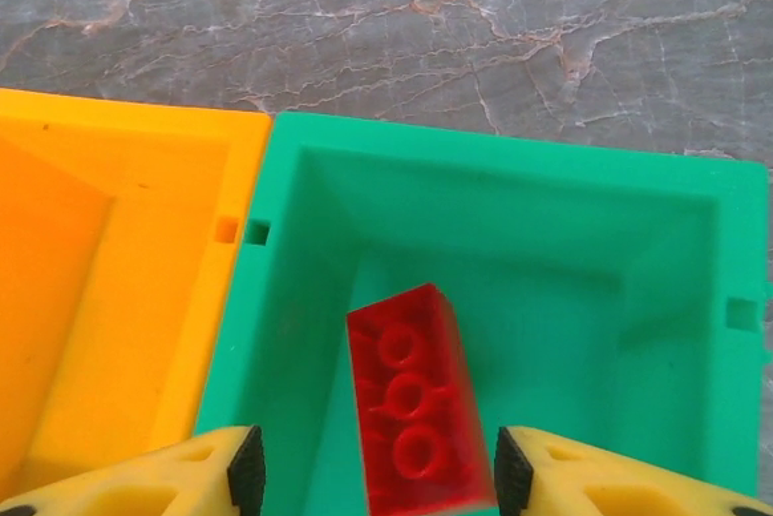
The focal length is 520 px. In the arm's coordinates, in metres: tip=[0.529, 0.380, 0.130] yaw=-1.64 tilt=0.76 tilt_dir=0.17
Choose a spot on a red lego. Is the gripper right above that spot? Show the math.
Red lego: pixel (427, 462)
Going straight down, the gripper lands at: (423, 434)
Error right in the picture ≈ 0.000 m
Error up in the picture ≈ -0.007 m
Picture right, in the arm's axes = (cos(yaw), sin(yaw)) = (cos(-1.64), sin(-1.64)) = (-0.069, -0.998)
Picture up, in the arm's axes = (-sin(yaw), cos(yaw)) = (0.998, -0.069)
Move = error right × picture right + error up × picture up = 0.000 × (-0.069, -0.998) + (-0.007) × (0.998, -0.069) = (-0.007, 0.000) m
Goal = tip + move = (0.529, 0.380) + (-0.007, 0.000) = (0.522, 0.380) m
Length of the move = √((-0.007)² + 0.000²) = 0.007 m
Lined up (within 0.02 m)? 0.007 < 0.02, so yes
